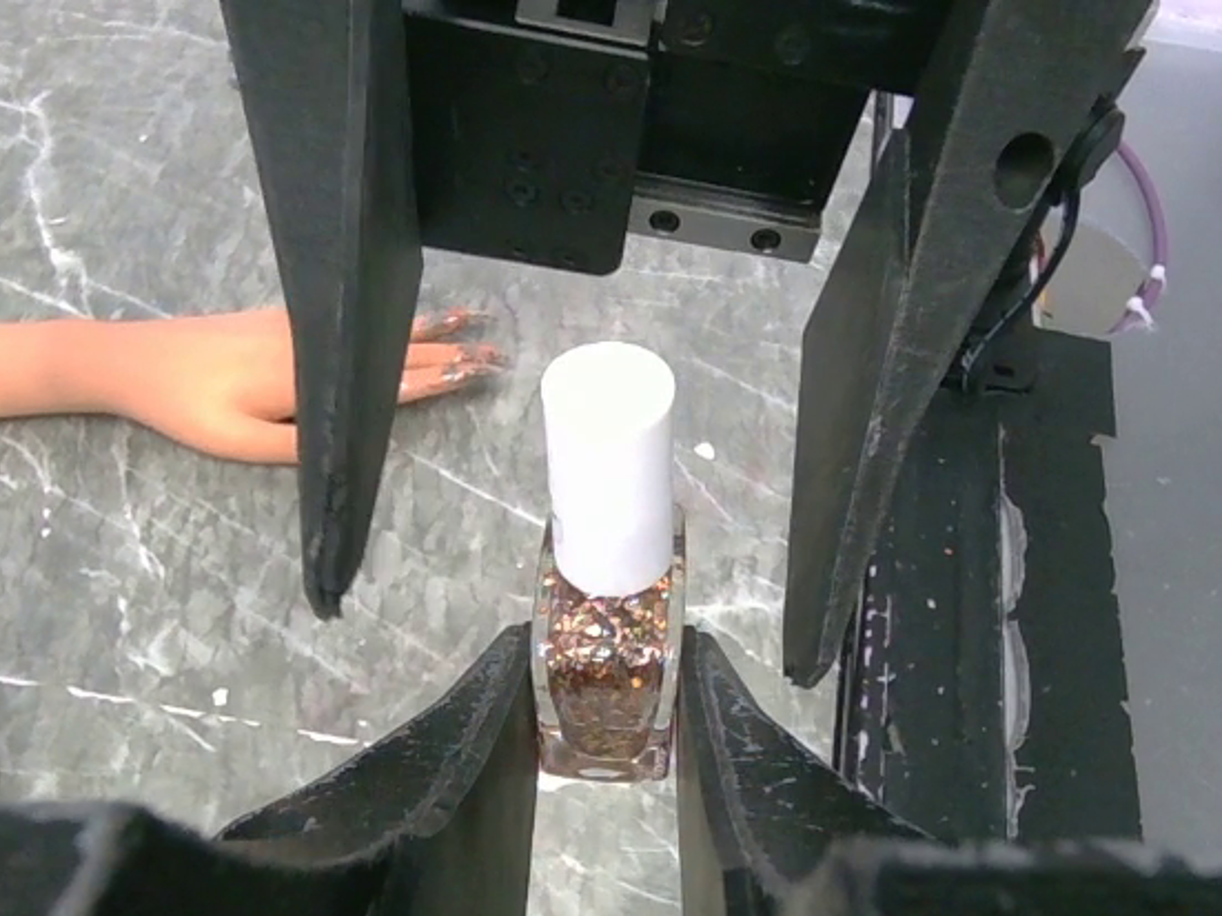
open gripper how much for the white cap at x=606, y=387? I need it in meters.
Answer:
0.014
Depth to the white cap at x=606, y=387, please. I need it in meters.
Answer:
0.109
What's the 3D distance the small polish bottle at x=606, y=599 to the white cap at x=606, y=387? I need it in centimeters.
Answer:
3.2
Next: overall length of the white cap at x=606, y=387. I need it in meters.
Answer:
0.033
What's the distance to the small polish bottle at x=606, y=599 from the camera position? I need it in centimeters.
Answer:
12.8
